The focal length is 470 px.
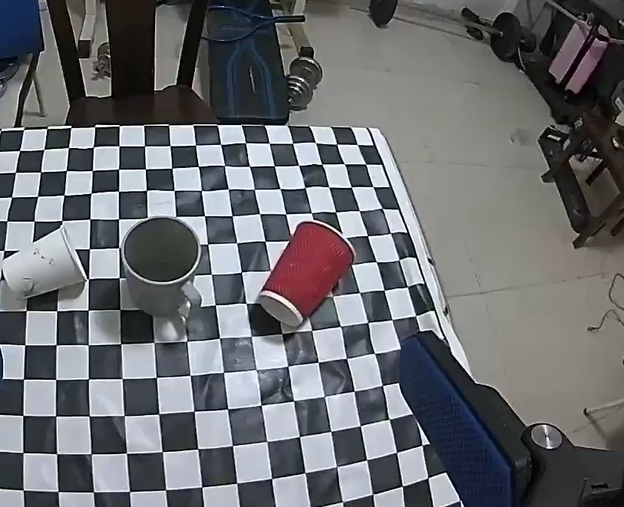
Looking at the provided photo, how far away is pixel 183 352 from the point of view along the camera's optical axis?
54.3 centimetres

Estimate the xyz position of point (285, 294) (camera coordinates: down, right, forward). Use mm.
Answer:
(48, -31, 552)

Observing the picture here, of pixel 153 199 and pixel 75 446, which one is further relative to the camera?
pixel 153 199

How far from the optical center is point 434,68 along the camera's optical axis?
2360 millimetres

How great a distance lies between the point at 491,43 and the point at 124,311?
2.945m

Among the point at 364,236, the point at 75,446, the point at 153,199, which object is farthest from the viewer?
the point at 364,236

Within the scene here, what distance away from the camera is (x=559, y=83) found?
2483 millimetres

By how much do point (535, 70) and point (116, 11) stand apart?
2.583m

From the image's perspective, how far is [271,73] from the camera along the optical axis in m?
1.758

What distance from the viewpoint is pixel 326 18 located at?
2.338 meters

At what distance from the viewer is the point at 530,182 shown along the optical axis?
2.092 metres

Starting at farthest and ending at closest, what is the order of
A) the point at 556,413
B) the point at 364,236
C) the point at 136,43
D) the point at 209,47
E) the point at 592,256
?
the point at 592,256, the point at 209,47, the point at 556,413, the point at 136,43, the point at 364,236

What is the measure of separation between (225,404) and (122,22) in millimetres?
919

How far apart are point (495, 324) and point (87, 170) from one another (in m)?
1.452

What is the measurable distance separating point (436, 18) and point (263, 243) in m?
2.614

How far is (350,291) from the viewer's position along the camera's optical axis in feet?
2.135

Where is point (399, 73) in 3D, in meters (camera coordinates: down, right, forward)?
(-0.879, 0.471, 2.237)

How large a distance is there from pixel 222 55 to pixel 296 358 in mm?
1485

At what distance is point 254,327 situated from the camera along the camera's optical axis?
58.5 centimetres

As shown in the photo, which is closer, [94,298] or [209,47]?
[94,298]

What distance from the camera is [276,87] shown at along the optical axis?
68.72 inches

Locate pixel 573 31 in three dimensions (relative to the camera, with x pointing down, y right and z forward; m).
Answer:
(-1.181, 1.606, 2.234)

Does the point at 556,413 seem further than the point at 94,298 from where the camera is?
Yes
